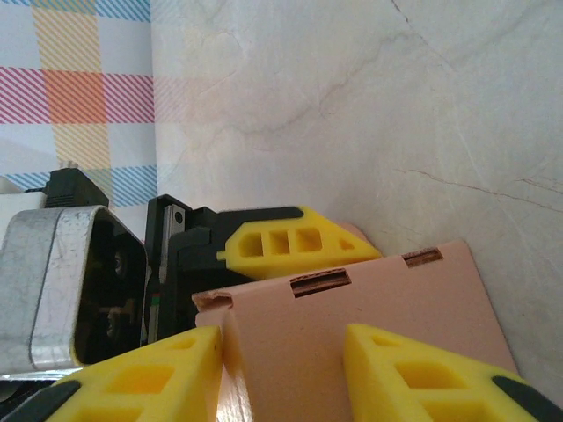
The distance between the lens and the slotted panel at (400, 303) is 11 cm.
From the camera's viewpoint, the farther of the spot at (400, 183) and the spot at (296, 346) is the spot at (400, 183).
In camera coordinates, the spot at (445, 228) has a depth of 14 cm.
